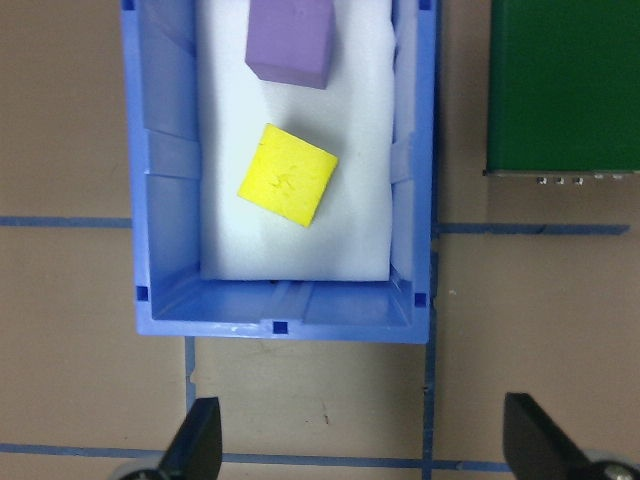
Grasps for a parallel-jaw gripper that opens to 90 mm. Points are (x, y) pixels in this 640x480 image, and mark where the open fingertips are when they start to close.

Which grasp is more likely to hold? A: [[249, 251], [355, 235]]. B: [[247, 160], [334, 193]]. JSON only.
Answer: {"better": "B", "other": "slips"}

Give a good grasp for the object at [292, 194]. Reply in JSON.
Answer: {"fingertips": [[245, 156], [336, 197]]}

